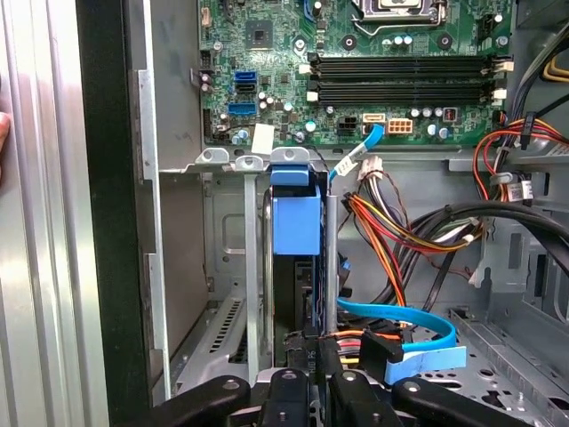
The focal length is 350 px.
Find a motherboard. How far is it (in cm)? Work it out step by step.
Location: (316, 70)
Edge pixels: (199, 73), (507, 73)
Size in pixels = 507 - 199 = 308 px
Actual size ≈ 24.1 cm
Depth = focal length · actual size / size in pixels = 350 · 24.1 / 308 = 27.4 cm
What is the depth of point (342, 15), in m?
0.276
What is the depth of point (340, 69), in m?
0.277
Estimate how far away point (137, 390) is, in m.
0.155
